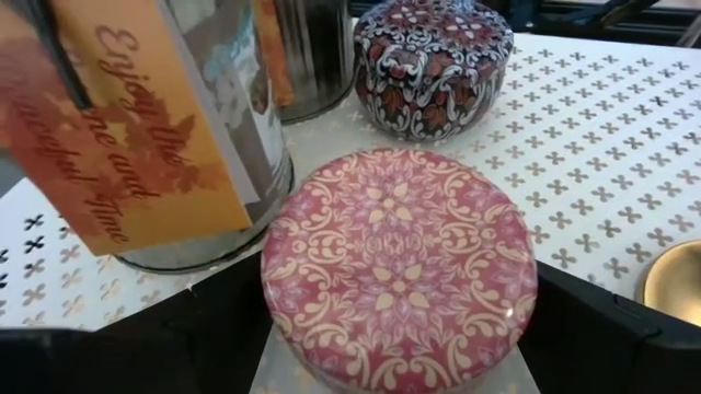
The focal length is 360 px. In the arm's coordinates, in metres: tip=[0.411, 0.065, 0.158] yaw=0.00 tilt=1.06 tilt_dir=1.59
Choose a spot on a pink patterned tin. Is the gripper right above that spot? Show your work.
Pink patterned tin: at (400, 269)
Spot straight below the gripper: (386, 262)
Gap right in the image ~ 0.000 m
Gap up in the image ~ -0.019 m
Image right, in the arm's axes = (cos(yaw), sin(yaw)) = (cos(0.00), sin(0.00)) = (1.000, 0.000)
Image up, in the arm's axes = (-sin(yaw), cos(yaw)) = (0.000, 1.000)
Move = gap right * image right + gap up * image up = 0.000 * (1.000, 0.000) + (-0.019) * (0.000, 1.000) = (0.000, -0.019) m
Goal = tip + move = (0.411, 0.065) + (0.000, -0.019) = (0.411, 0.046) m
Length of the move = sqrt(0.000**2 + (-0.019)**2) = 0.019 m
Lined up (within 0.02 m)? 0.019 < 0.02, so yes
